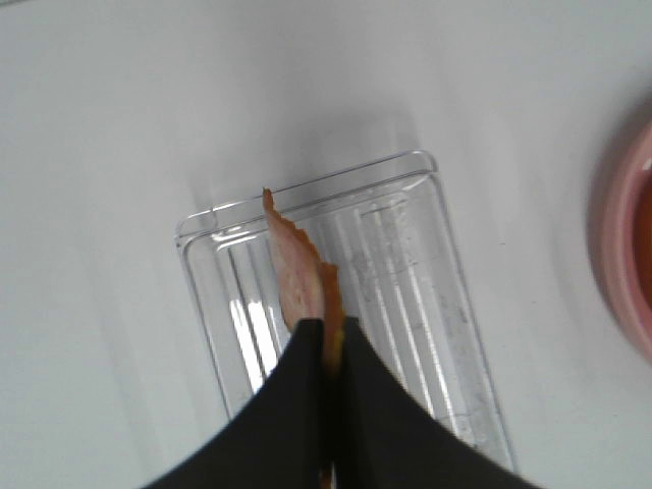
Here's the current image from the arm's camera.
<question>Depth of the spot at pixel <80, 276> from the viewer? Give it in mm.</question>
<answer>284 mm</answer>
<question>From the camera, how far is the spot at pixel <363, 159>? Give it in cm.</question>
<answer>29.1 cm</answer>
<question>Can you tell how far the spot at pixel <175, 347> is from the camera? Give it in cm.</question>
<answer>28.7 cm</answer>
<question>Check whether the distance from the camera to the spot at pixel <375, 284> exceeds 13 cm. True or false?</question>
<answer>true</answer>
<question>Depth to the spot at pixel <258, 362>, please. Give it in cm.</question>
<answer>29.0 cm</answer>
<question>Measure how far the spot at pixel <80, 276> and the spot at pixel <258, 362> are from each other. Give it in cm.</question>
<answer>11.0 cm</answer>
